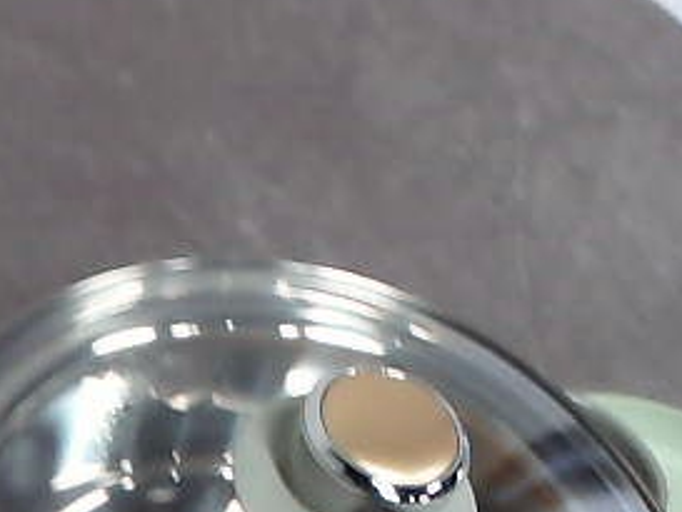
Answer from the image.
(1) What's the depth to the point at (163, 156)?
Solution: 68.1 centimetres or so.
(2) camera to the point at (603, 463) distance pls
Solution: Close to 38.9 centimetres.
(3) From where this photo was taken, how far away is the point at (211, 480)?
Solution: Maybe 39.6 centimetres.
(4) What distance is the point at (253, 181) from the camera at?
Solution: It's about 69.1 centimetres away.
